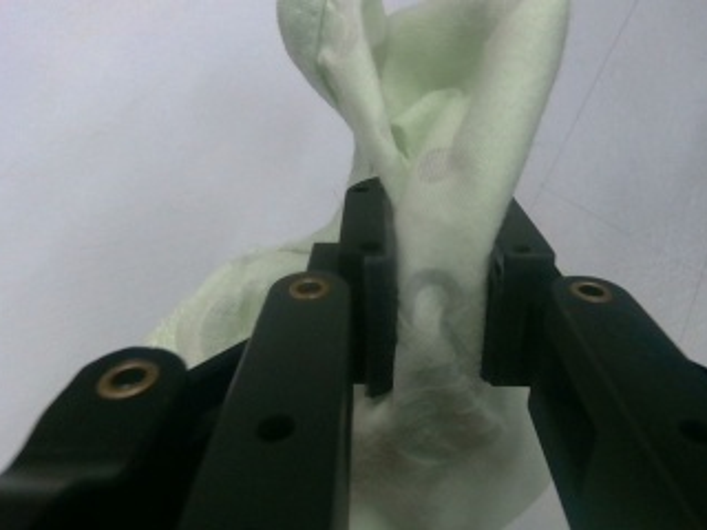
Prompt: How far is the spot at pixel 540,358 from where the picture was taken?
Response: 82 mm

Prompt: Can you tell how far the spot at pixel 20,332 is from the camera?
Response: 209 mm

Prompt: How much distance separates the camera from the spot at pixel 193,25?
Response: 269 mm

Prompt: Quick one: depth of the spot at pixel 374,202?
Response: 105 mm

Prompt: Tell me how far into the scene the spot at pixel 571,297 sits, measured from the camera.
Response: 77 mm

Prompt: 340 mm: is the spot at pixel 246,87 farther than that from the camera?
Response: nope

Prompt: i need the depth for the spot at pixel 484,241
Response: 88 mm

